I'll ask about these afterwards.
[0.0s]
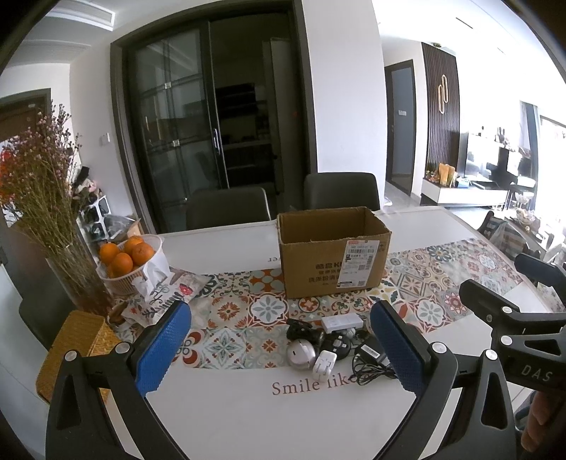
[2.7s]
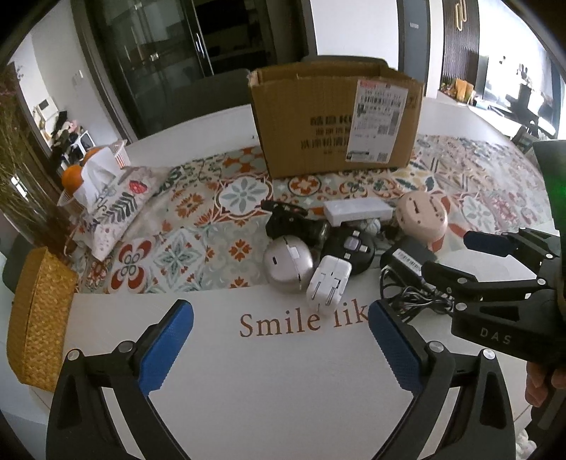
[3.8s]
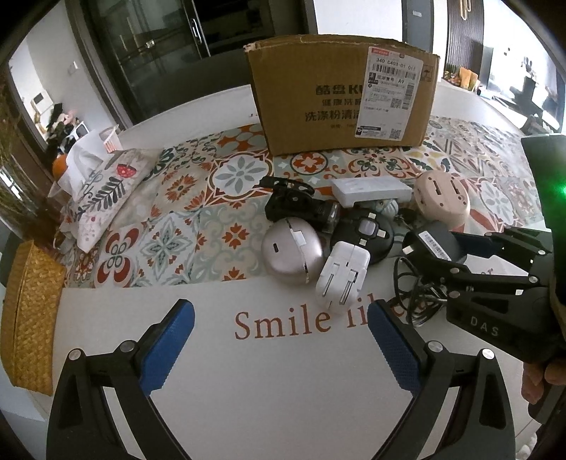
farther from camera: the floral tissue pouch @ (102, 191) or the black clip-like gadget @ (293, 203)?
floral tissue pouch
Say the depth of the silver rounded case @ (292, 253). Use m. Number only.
0.17
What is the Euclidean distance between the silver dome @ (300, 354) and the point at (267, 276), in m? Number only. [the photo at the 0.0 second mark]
0.27
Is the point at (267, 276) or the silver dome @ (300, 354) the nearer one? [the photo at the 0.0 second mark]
silver dome @ (300, 354)
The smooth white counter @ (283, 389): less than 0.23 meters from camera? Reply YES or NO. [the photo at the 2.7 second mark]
YES.
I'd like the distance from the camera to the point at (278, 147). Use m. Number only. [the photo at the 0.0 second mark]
1.70
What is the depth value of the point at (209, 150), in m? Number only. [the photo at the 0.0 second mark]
1.55
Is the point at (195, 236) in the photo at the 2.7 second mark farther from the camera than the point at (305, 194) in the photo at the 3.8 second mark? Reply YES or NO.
YES.
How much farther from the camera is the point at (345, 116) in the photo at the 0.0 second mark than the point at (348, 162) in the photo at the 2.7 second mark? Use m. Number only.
1.08
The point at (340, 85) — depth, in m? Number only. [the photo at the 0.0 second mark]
1.25
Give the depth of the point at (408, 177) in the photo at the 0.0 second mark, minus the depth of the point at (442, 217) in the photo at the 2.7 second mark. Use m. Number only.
3.07
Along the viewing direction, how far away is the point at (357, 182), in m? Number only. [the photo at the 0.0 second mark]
0.99
